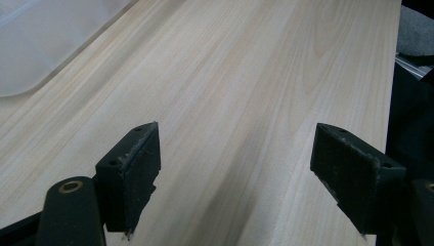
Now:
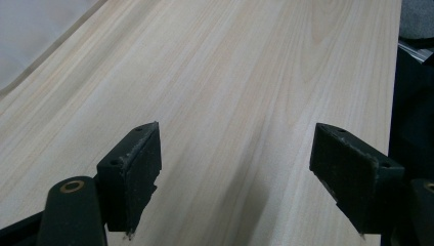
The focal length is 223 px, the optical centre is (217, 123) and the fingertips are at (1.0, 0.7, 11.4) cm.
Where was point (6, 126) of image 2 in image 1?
[31, 123]
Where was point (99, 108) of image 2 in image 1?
[116, 109]
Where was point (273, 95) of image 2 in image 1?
[276, 104]
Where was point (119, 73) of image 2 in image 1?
[135, 78]
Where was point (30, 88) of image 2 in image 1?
[54, 89]
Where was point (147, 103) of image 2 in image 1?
[160, 106]
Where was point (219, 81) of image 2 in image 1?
[227, 89]
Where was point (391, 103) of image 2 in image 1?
[388, 115]
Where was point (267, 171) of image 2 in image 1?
[270, 174]
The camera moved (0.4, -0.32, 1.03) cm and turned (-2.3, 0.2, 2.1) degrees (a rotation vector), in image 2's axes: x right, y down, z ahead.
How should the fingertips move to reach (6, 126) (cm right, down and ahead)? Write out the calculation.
Match in image 1: (31, 123)
Lens distortion: small
Without the rotation = (31, 123) rotated by (2.3, -0.2, -2.1) degrees = (30, 121)
Parallax in x = 30 - 6 = 24 px
Pixels from centre = 30 - 217 = -187 px
Depth = (focal length × move right - pixels from centre × move ahead) / parallax = (223 × 0.4 - (-187) × 1.03) / 24 = (89.2 - (-192.61)) / 24 = 281.81 / 24 = 11.7 cm
Right of the camera = (x - centre x) × depth / focal length = (6 - 217) × 11.7 / 223 = -11.1 cm
Down from the camera = (y - centre y) × depth / focal length = (126 - 123) × 11.7 / 223 = 0.2 cm
Offset = (right, down, depth) - fingertips = (-11.1, 0.2, 11.7) - (1.0, 0.7, 11.4) = (-12.1, -0.5, 0.3) cm
If I closed now, would that point be between the fingertips? no
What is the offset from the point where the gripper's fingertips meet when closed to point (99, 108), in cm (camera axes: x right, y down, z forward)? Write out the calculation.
Match in image 1: (116, 109)
Lens distortion: small
Without the rotation = (116, 109) rotated by (2.3, -0.2, -2.1) degrees = (114, 104)
Parallax in x = 114 - 99 = 15 px
Pixels from centre = 114 - 217 = -103 px
Depth = (focal length × move right - pixels from centre × move ahead) / parallax = (223 × 0.4 - (-103) × 1.03) / 15 = (89.2 - (-106.09)) / 15 = 195.29 / 15 = 13.0 cm
Right of the camera = (x - centre x) × depth / focal length = (99 - 217) × 13.0 / 223 = -6.9 cm
Down from the camera = (y - centre y) × depth / focal length = (108 - 123) × 13.0 / 223 = -0.9 cm
Offset = (right, down, depth) - fingertips = (-6.9, -0.9, 13.0) - (1.0, 0.7, 11.4) = (-7.9, -1.6, 1.6) cm
If I closed now, would that point be between the fingertips? no
